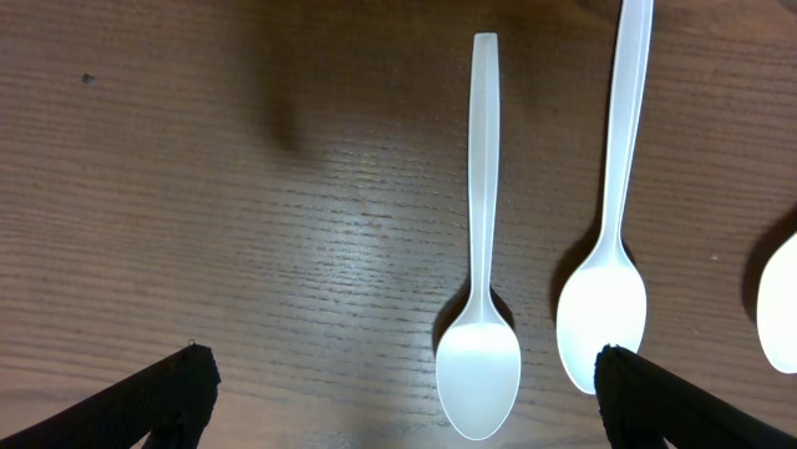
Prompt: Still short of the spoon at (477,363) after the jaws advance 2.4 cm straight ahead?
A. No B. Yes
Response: B

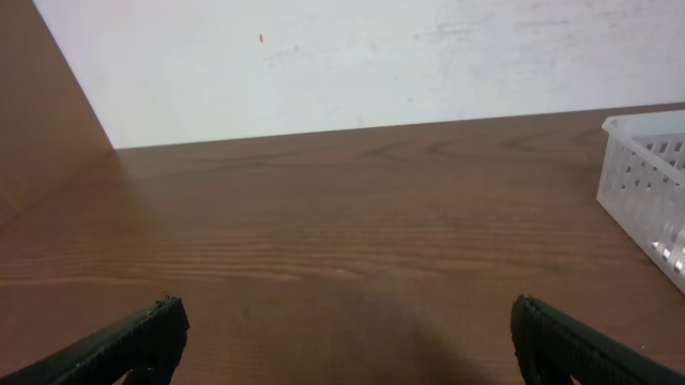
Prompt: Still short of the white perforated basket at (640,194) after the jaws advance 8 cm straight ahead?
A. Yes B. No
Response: A

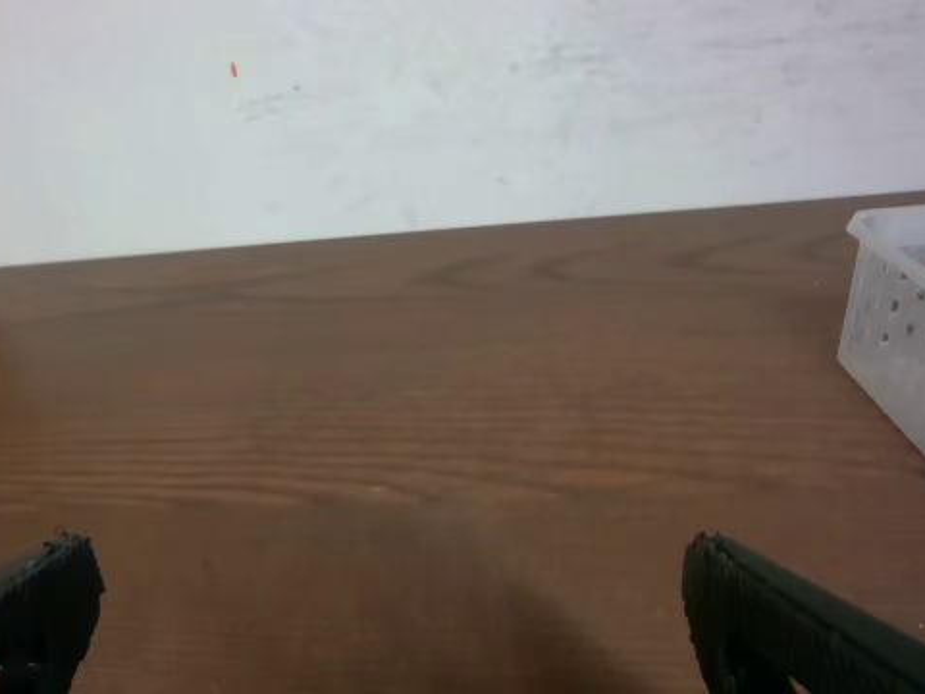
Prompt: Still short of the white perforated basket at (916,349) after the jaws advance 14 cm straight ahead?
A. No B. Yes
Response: B

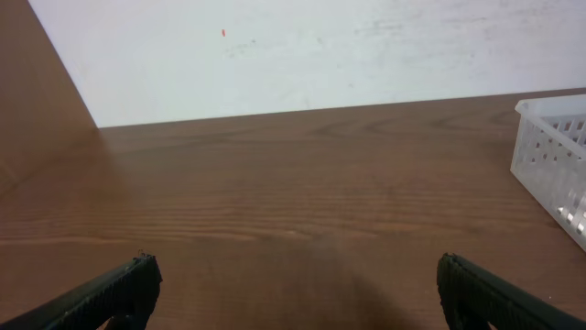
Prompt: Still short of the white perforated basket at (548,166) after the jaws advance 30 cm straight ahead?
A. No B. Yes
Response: A

